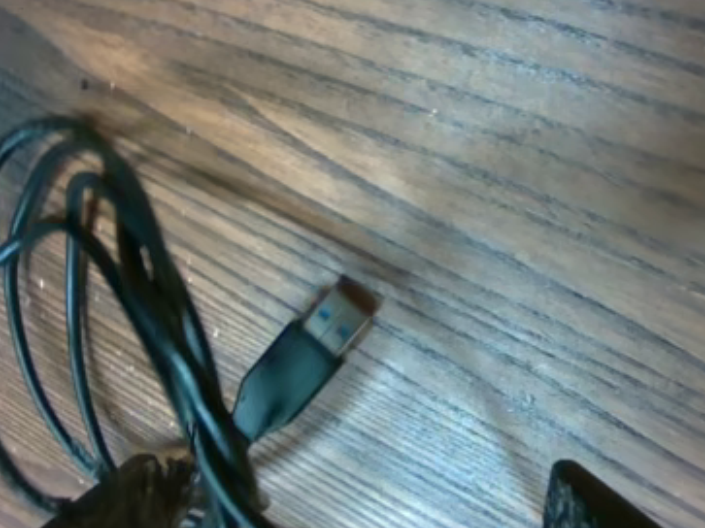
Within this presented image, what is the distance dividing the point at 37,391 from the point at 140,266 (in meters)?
0.080

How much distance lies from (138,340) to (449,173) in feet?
0.362

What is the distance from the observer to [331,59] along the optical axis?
13.3cm

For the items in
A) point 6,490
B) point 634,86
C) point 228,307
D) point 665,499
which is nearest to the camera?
point 634,86

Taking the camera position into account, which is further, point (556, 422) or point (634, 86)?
point (556, 422)

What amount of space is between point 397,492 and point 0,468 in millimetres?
169

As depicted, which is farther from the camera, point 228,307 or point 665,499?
point 228,307

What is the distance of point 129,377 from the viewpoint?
19.9cm

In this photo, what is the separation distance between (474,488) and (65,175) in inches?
5.51

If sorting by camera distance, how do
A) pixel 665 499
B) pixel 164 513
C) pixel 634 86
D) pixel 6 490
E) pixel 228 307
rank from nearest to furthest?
pixel 164 513 → pixel 634 86 → pixel 665 499 → pixel 228 307 → pixel 6 490

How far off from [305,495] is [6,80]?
0.144 meters

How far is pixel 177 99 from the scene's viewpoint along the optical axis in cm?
15.3

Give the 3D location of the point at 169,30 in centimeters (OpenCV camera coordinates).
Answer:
(-4.2, -5.5, 14.7)

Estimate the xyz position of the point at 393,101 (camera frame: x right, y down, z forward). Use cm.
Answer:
(0.9, -3.4, 13.1)

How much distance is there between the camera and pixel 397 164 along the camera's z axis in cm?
13.6

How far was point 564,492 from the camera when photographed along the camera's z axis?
8.6cm

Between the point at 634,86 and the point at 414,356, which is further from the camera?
the point at 414,356

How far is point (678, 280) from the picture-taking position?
0.397ft

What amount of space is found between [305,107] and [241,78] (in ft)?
0.056

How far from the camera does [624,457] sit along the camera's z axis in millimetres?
140

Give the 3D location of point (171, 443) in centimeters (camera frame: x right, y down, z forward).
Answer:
(-5.8, 5.7, 20.3)

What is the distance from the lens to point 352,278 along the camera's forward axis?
0.498 ft

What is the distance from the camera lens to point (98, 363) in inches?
7.99
